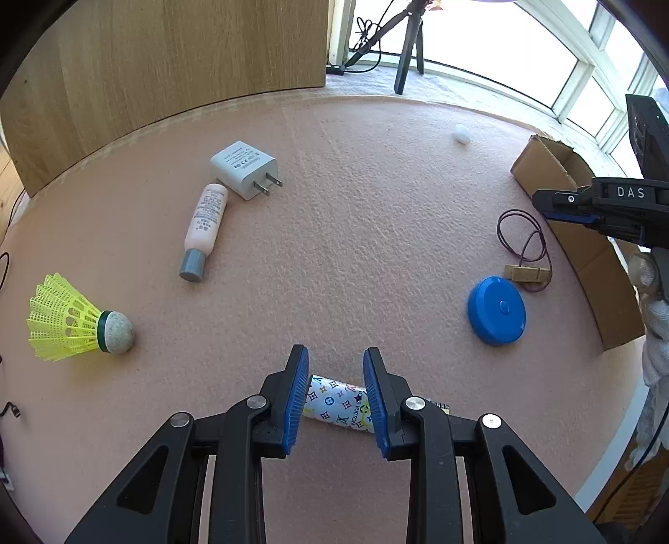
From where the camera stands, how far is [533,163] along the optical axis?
0.205 meters

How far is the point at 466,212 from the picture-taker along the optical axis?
0.202 meters

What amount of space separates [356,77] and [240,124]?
239 millimetres

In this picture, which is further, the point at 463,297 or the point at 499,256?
the point at 499,256

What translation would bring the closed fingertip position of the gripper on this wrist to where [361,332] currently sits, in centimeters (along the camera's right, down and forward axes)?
(1.5, -0.7, 1.8)

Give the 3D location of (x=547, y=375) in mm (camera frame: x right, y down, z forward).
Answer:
(170, 73, 144)

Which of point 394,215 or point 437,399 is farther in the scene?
point 394,215

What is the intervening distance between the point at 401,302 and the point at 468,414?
0.086 meters

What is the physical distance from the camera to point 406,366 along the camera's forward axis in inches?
5.59

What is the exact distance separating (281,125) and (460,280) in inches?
9.08

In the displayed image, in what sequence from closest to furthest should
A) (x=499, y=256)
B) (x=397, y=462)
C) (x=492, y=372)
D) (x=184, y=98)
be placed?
(x=397, y=462) < (x=492, y=372) < (x=499, y=256) < (x=184, y=98)

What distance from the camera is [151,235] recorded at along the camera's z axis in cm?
16.1

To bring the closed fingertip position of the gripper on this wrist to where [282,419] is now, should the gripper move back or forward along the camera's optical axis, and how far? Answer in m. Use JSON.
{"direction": "back", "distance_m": 0.058}

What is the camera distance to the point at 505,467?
0.045m

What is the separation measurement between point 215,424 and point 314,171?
19.4cm

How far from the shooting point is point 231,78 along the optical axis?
0.236 metres

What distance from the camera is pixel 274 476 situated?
0.354 feet

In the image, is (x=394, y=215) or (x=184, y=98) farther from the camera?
(x=184, y=98)

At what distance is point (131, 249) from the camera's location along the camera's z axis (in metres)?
0.155

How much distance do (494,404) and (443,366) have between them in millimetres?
50

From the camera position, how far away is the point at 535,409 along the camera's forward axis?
0.132m

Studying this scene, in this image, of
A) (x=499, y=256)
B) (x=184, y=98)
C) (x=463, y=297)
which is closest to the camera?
(x=463, y=297)

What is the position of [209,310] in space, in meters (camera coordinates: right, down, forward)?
(-0.078, 0.015, 0.144)

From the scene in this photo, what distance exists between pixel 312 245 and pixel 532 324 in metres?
0.184

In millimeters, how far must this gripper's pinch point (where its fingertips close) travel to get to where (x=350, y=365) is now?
16

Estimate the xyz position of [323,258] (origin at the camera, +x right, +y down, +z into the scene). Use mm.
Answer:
(-8, -17, 166)

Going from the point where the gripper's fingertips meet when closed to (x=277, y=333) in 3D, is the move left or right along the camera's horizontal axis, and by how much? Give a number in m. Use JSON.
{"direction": "left", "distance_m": 0.033}
